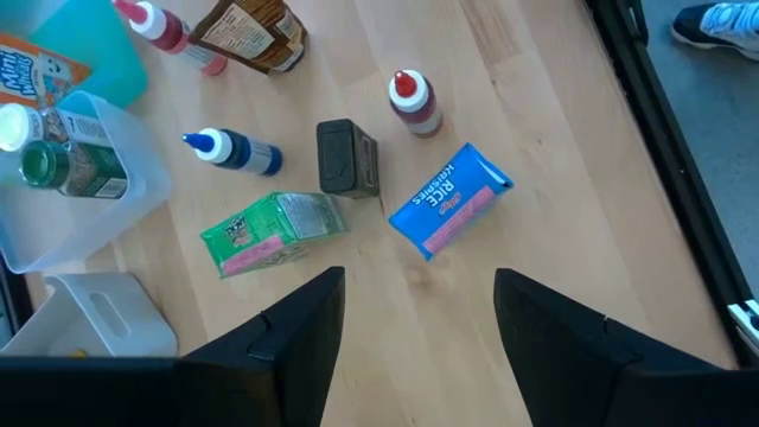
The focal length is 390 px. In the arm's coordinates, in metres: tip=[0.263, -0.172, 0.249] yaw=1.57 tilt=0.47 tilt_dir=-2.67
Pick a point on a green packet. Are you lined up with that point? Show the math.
Green packet: pixel (262, 237)
Going straight down, the gripper lands at: (458, 255)
Offset right in the picture ≈ -0.130 m
Offset up in the picture ≈ 0.016 m
Picture right, in the arm's axes = (cos(yaw), sin(yaw)) = (cos(1.57), sin(1.57)) = (0.001, 1.000)
Picture up, in the arm's axes = (-sin(yaw), cos(yaw)) = (-1.000, 0.001)
Move = offset right · picture right + offset up · picture up = -0.130 · (0.001, 1.000) + 0.016 · (-1.000, 0.001) = (-0.016, -0.130) m
Goal = tip + move = (0.263, -0.172) + (-0.016, -0.130) = (0.247, -0.302) m
Distance to move = √((-0.016)² + (-0.130)²) = 0.131 m
Lined up (within 0.02 m)? 0.131 ≥ 0.02, so no
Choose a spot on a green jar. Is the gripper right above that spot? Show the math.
Green jar: pixel (75, 167)
Going straight down, the gripper lands at: (458, 255)
Offset right in the picture ≈ -0.345 m
Offset up in the picture ≈ 0.084 m
Picture right, in the arm's axes = (cos(yaw), sin(yaw)) = (cos(1.57), sin(1.57)) = (0.001, 1.000)
Picture up, in the arm's axes = (-sin(yaw), cos(yaw)) = (-1.000, 0.001)
Move = offset right · picture right + offset up · picture up = -0.345 · (0.001, 1.000) + 0.084 · (-1.000, 0.001) = (-0.084, -0.345) m
Goal = tip + move = (0.263, -0.172) + (-0.084, -0.345) = (0.179, -0.517) m
Distance to move = √((-0.084)² + (-0.345)²) = 0.355 m
Lined up (within 0.02 m)? 0.355 ≥ 0.02, so no
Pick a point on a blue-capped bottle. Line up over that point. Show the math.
Blue-capped bottle: pixel (238, 153)
Going straight down, the gripper lands at: (458, 255)
Offset right in the picture ≈ -0.184 m
Offset up in the picture ≈ 0.091 m
Picture right, in the arm's axes = (cos(yaw), sin(yaw)) = (cos(1.57), sin(1.57)) = (0.001, 1.000)
Picture up, in the arm's axes = (-sin(yaw), cos(yaw)) = (-1.000, 0.001)
Move = offset right · picture right + offset up · picture up = -0.184 · (0.001, 1.000) + 0.091 · (-1.000, 0.001) = (-0.091, -0.184) m
Goal = tip + move = (0.263, -0.172) + (-0.091, -0.184) = (0.172, -0.356) m
Distance to move = √((-0.091)² + (-0.184)²) = 0.205 m
Lined up to begin with (within 0.02 m)? 0.205 ≥ 0.02, so no
